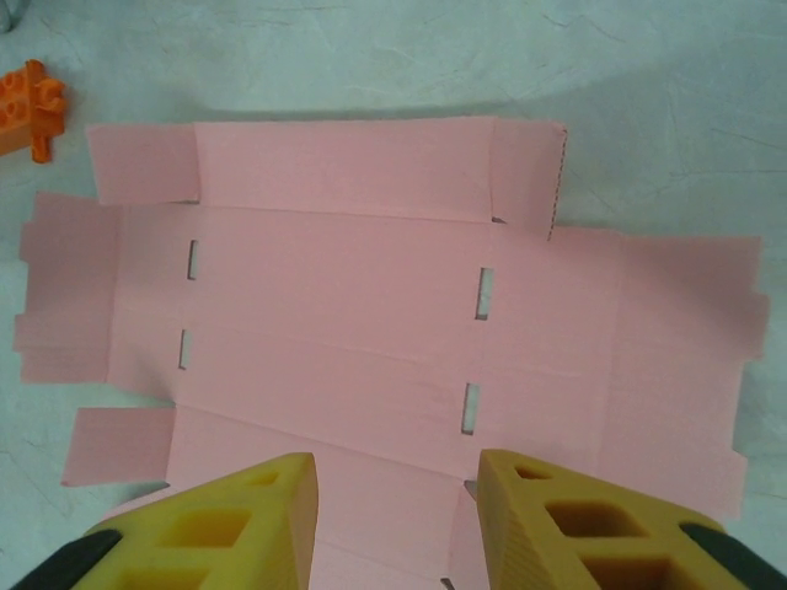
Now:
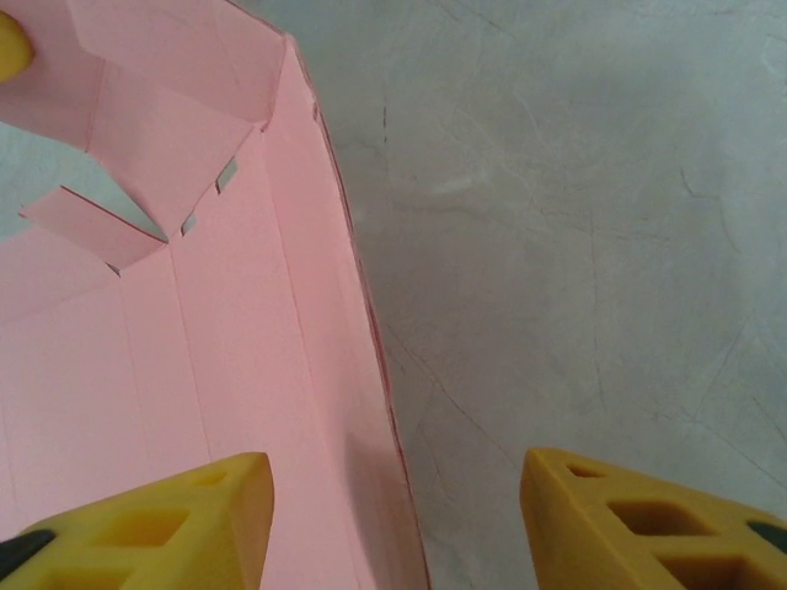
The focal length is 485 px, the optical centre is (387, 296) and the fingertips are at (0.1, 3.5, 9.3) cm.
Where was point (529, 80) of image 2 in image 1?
[382, 28]
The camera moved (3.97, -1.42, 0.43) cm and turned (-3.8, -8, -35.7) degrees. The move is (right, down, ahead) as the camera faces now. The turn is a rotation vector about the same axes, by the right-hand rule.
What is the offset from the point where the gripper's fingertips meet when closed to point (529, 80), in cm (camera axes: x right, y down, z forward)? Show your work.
In image 1: (382, 28)
Lens distortion: small
Corrected for the turn = (382, 28) rotated by (3.8, 8, 35.7) degrees = (627, 50)
Parallax in x = 627 − 529 = 98 px
Pixels from centre = 627 − 387 = 240 px
Depth = (focal length × move right − pixels from centre × move ahead) ÷ parallax = (485 × 3.97 − 240 × 0.43) ÷ 98 = (1925.45 − 103.2) ÷ 98 = 1822.25 ÷ 98 = 18.6 cm
Right of the camera = (x − centre x) × depth ÷ focal length = (529 − 387) × 18.6 ÷ 485 = 5.4 cm
Down from the camera = (y − centre y) × depth ÷ focal length = (80 − 296) × 18.6 ÷ 485 = -8.3 cm
From the fingertips = (right, down, depth) − fingertips = (5.4, -8.3, 18.6) − (0.1, 3.5, 9.3) = (5.3, -11.8, 9.3) cm
Would closing now pinch that exact spot? no
